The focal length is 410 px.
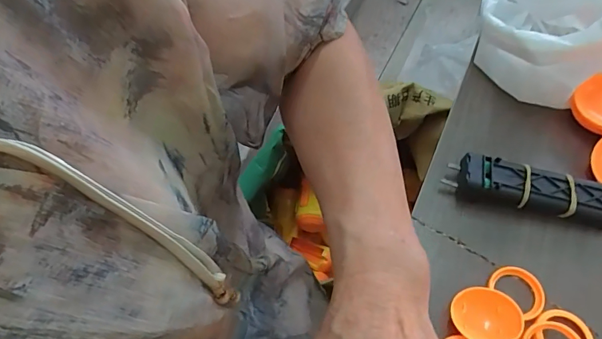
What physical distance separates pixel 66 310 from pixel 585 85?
0.40m

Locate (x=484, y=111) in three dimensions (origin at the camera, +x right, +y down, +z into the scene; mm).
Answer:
(161, -50, 360)

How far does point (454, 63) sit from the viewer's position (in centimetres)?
99.2

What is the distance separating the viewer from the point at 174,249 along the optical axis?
203mm

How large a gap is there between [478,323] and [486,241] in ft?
0.21

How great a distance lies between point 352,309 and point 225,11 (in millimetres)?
168

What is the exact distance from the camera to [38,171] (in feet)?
0.52

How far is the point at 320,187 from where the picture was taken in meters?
0.26

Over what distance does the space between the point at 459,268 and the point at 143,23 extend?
0.841 feet

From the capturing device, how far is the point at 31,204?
155mm

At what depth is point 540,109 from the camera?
1.213 ft

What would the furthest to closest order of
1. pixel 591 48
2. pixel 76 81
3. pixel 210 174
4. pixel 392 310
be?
pixel 591 48 → pixel 210 174 → pixel 392 310 → pixel 76 81

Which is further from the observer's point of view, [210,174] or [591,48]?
[591,48]

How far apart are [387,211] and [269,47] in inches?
4.58

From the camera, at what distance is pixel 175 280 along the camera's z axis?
20.6cm

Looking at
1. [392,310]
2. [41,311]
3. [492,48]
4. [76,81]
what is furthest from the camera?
[492,48]

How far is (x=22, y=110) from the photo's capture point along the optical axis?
15.1cm

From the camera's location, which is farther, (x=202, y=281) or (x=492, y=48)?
(x=492, y=48)

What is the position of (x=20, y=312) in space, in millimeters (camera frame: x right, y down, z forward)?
(-105, 53, 155)

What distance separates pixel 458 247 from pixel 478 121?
116 millimetres

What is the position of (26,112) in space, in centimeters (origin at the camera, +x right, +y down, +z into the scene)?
(-10.2, -2.1, 15.2)

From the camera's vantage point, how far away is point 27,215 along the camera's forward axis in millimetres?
154

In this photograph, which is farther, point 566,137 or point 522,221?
point 566,137
